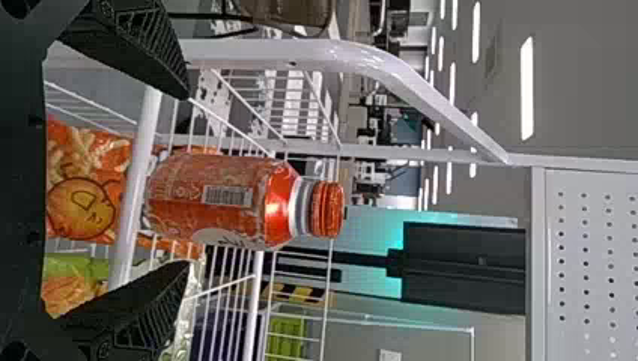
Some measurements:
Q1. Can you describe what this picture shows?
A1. A sideways view from a gripper shows an orange bottle between two black fingers, with a white wire rack, snack packets and a large indoor room with ceiling lights behind it.

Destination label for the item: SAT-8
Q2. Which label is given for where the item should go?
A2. The item should go to SAT-8.

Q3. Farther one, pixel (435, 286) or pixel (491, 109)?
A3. pixel (491, 109)

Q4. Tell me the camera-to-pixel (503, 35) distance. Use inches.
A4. 201.4

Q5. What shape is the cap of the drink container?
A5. The cap is round, like a short cylinder.

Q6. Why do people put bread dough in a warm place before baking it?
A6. Warmth helps the yeast make the dough rise.

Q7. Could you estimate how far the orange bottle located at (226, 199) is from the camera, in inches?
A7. 8.0

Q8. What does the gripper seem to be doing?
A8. Picking up or placing a bottle

